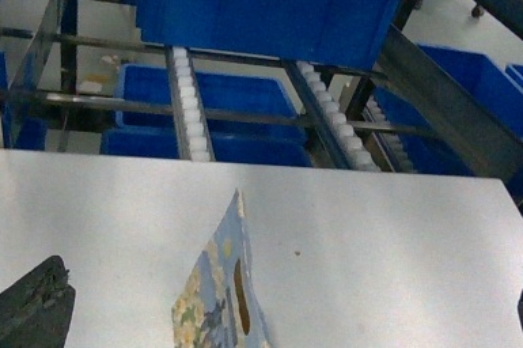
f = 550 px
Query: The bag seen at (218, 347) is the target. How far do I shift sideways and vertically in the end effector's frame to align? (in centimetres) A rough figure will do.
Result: It's 3 cm left and 20 cm down in the gripper's frame.
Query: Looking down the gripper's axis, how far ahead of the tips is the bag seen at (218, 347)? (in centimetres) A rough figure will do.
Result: About 15 cm.
